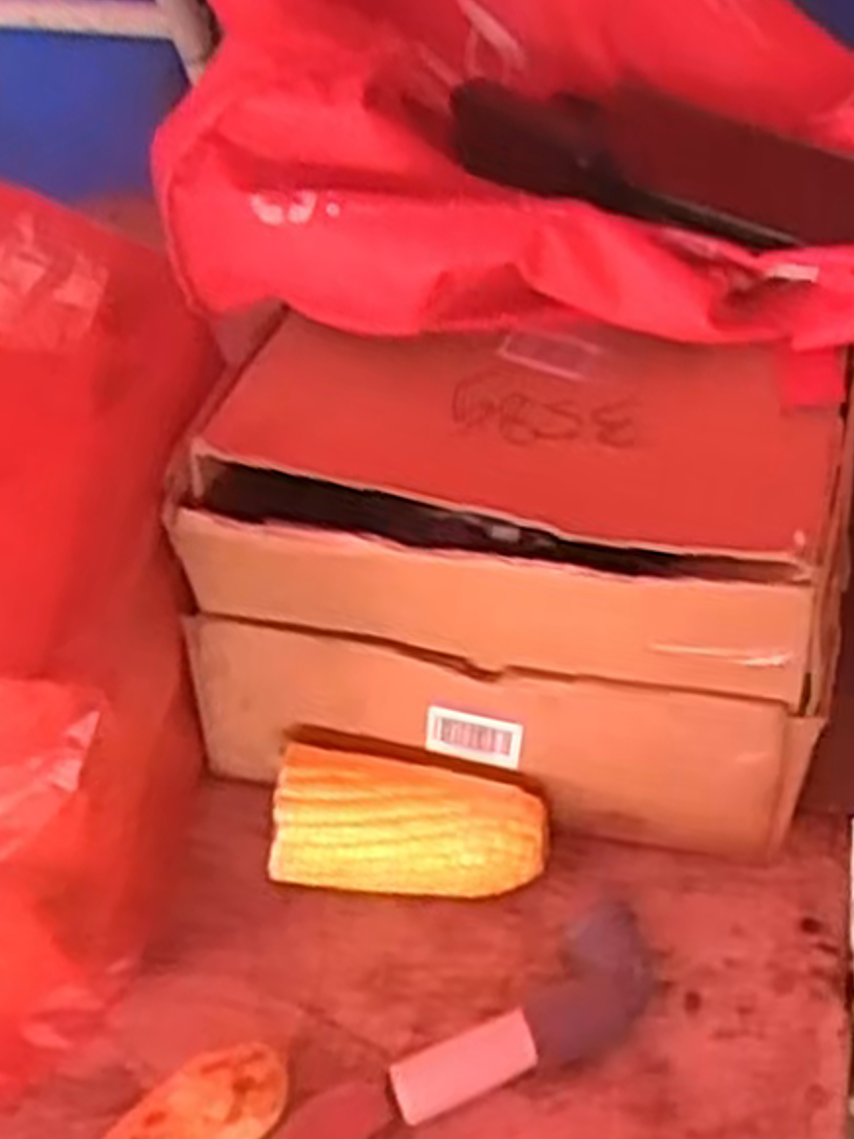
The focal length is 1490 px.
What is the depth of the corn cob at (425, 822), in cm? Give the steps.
Opposite edges: (272, 811), (547, 848)
Real size: about 12.1 cm
Size in the image = sqrt((547 - 272)^2 + (848 - 811)^2) = 277 px
Depth = focal length * real size / size in the image = 1490 * 12.1 / 277 = 65.1 cm
